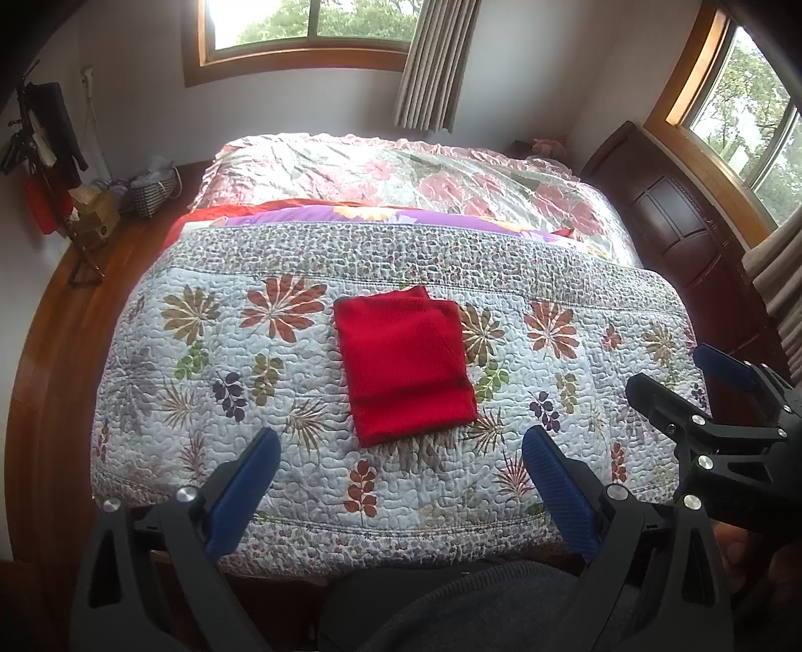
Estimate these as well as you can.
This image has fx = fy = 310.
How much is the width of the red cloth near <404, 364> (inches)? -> Around 8.7 inches, I'd say.
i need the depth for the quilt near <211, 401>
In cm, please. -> The camera is 47.4 centimeters from the quilt near <211, 401>.
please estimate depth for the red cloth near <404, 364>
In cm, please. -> About 54.2 centimeters.
